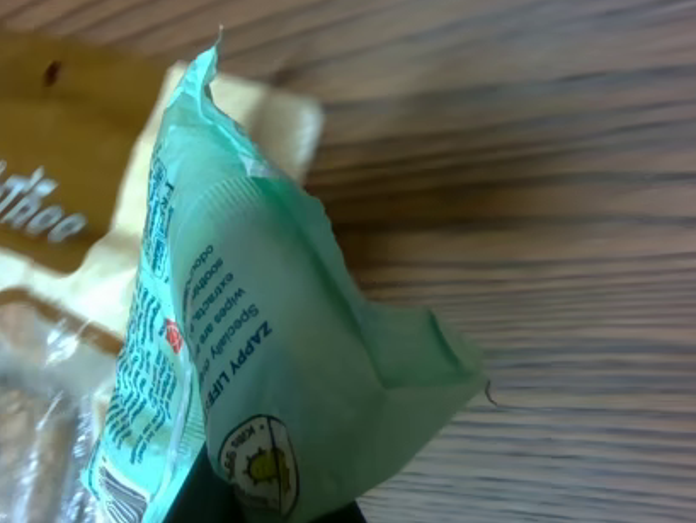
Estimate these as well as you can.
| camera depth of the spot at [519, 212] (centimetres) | 13.7 |
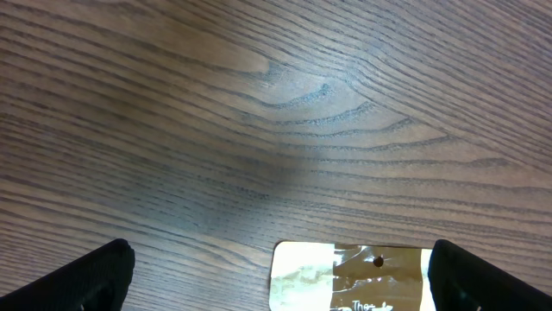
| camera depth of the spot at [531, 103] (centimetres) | 19.3 |
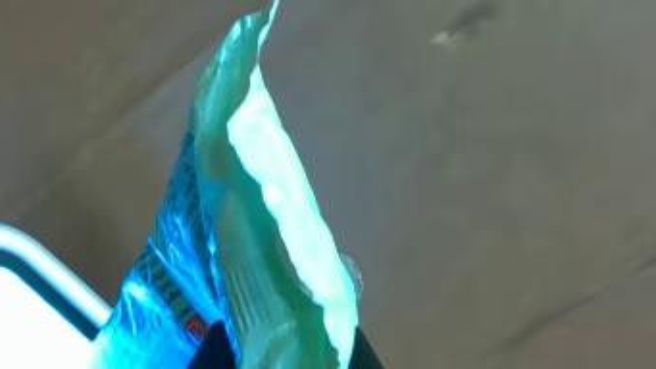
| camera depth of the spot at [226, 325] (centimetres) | 8.9 |
